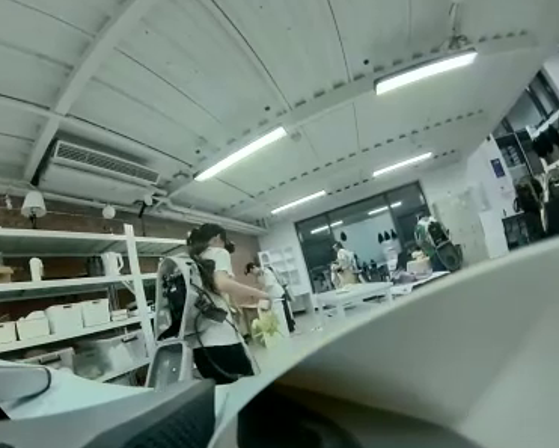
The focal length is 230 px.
point (86, 266) depth (from camera): 5.2 ft.
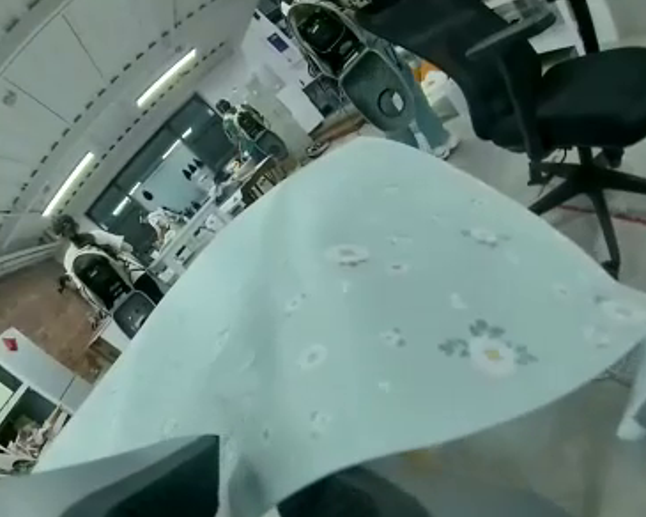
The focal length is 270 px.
point (39, 340) depth (from camera): 6.8 ft.
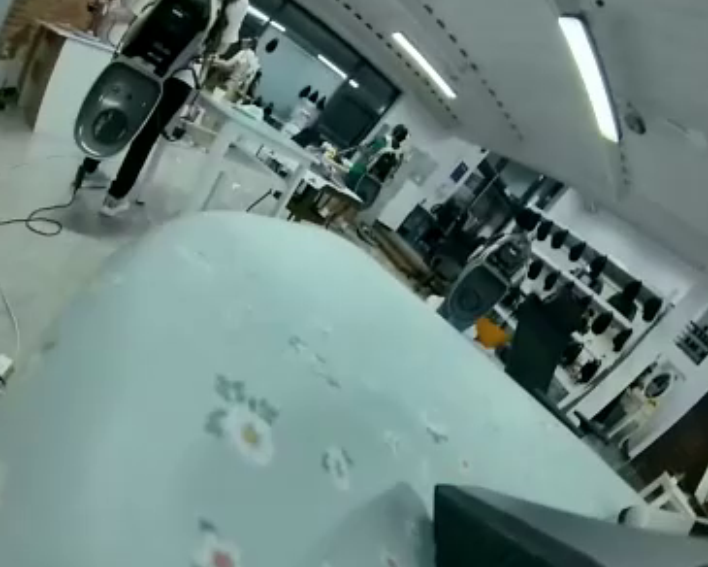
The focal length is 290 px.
point (666, 233) depth (from camera): 7.5 ft.
